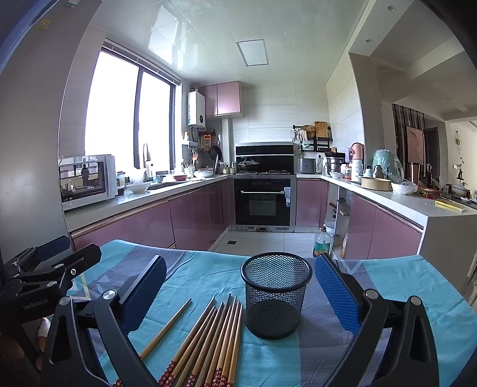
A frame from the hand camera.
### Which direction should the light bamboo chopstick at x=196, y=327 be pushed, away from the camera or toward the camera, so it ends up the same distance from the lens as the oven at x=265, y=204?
away from the camera

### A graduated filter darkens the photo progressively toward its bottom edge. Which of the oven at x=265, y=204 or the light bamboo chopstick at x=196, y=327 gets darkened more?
the light bamboo chopstick

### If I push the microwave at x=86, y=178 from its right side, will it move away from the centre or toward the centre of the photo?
away from the centre

